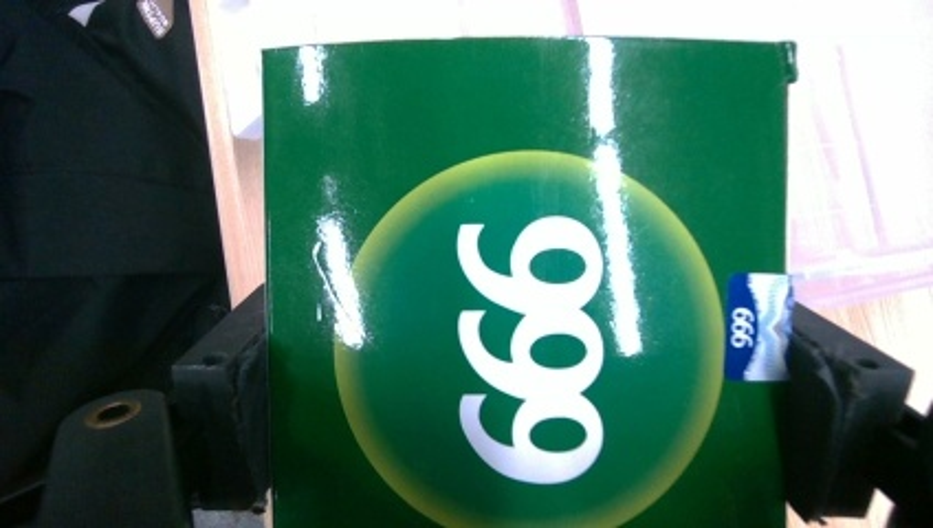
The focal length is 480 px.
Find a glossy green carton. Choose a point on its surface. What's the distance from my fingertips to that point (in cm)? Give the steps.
Where the fingertips would meet: at (503, 291), depth ≈ 11.2 cm
Glossy green carton: at (527, 183), depth ≈ 6.7 cm
Forward = object depth - fingertip depth = 6.7 - 11.2 = -4.5 cm
Right of the fingertips ≈ 0.0 cm
Down from the fingertips ≈ -1.8 cm
Straight-line distance = √(forward² + right² + down²) = √((-4.5)² + 0.0² + (-1.8)²) = 4.8 cm
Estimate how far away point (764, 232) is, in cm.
6.9
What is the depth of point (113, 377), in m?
0.294
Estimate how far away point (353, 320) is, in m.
0.069
